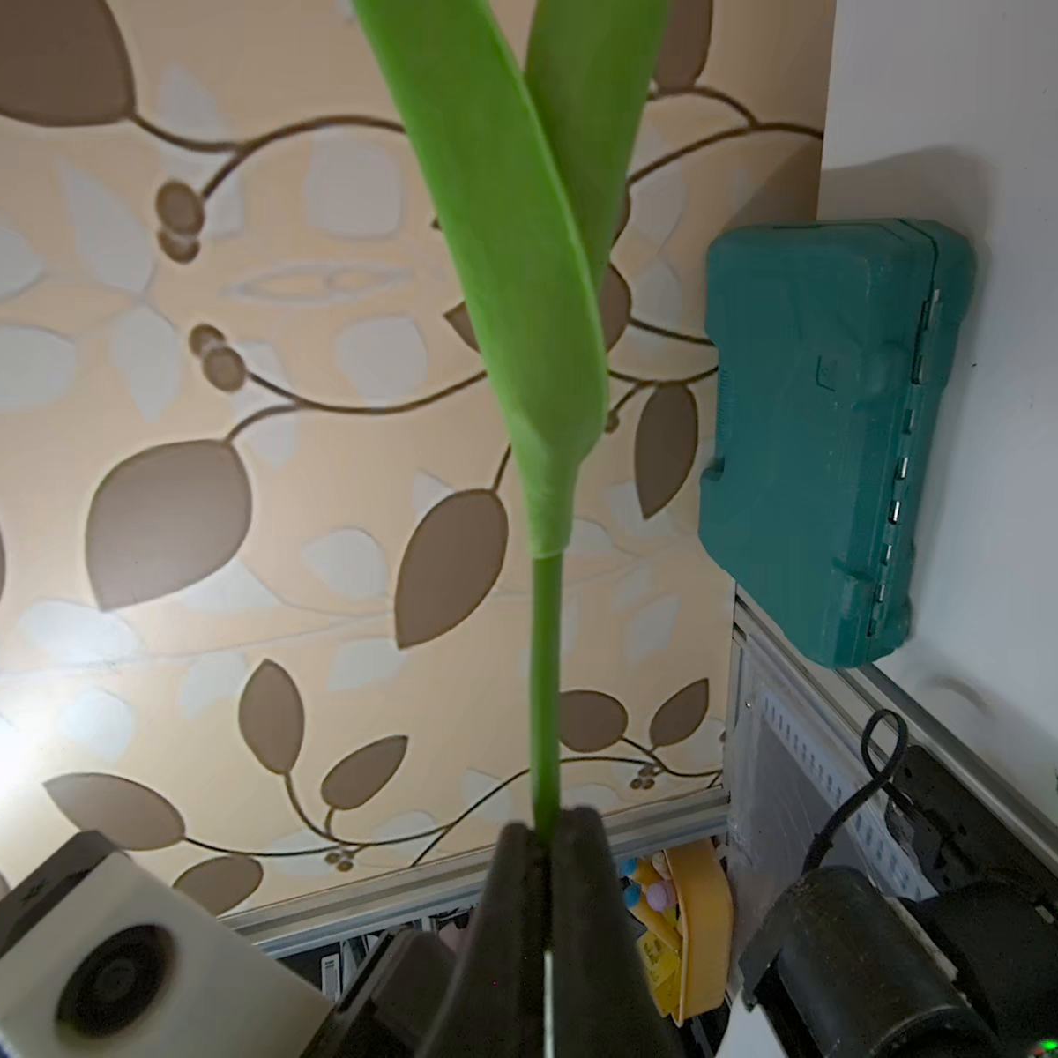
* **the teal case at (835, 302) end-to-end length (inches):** 9.3
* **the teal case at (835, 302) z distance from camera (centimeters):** 31.1
